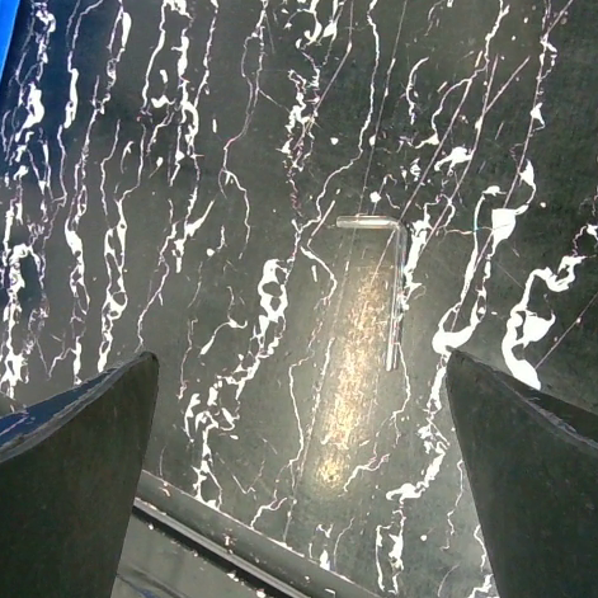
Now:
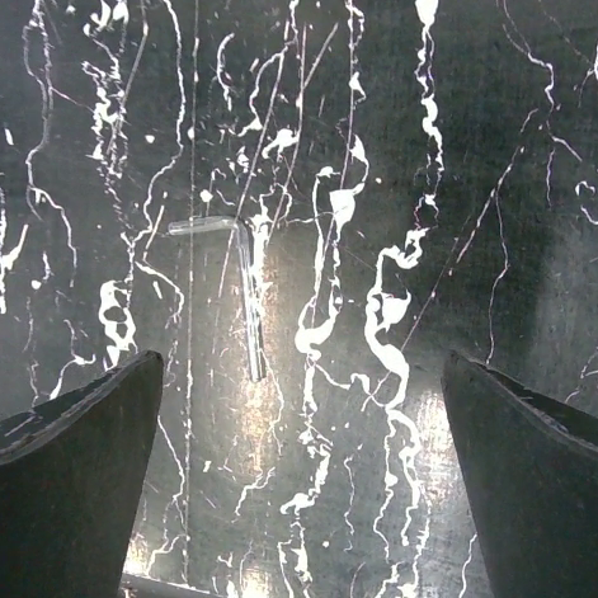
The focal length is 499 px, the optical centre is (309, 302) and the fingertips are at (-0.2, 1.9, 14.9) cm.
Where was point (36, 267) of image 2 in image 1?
[213, 237]
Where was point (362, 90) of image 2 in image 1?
[542, 120]
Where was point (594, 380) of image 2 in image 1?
out of view
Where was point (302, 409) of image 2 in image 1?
[427, 405]
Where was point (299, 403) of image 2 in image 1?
[424, 398]
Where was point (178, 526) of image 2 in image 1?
[288, 488]
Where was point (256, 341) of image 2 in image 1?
[395, 334]
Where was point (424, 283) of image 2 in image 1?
[571, 308]
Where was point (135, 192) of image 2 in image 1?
[312, 185]
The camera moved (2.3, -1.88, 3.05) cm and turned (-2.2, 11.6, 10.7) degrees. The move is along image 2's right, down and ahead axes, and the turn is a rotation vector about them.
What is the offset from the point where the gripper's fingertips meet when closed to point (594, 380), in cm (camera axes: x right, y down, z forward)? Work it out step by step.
Same point in image 1: out of view, so can't triangulate
Depth ~ 24.7 cm
Right of the camera ~ 14.3 cm
Down from the camera ~ 3.9 cm
From the fingertips = (right, down, depth) - fingertips = (14.3, 3.9, 24.7) - (-0.2, 1.9, 14.9) = (14.5, 2.0, 9.8) cm
Between the fingers? no
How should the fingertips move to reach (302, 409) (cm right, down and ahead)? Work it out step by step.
Same point in image 1: (427, 405)
Lens distortion: small
With the camera's turn undone = (427, 405) rotated by (2.2, -11.6, -10.7) degrees = (339, 369)
Disparity in y = 369 - 409 = -40 px
Pixels from centre = 369 - 302 = 67 px
Depth = (focal length * move down - pixels from centre * move ahead) / disparity = (499 * (-1.88) - 67 * 3.05) / (-40) = (-938.12 - 204.35) / (-40) = -1142.47 / (-40) = 28.6 cm
Right of the camera = (x - centre x) * depth / focal length = (302 - 309) * 28.6 / 499 = -0.4 cm
Down from the camera = (y - centre y) * depth / focal length = (409 - 302) * 28.6 / 499 = 6.1 cm
From the fingertips = (right, down, depth) - fingertips = (-0.4, 6.1, 28.6) - (-0.2, 1.9, 14.9) = (-0.2, 4.2, 13.7) cm
Between the fingers? no
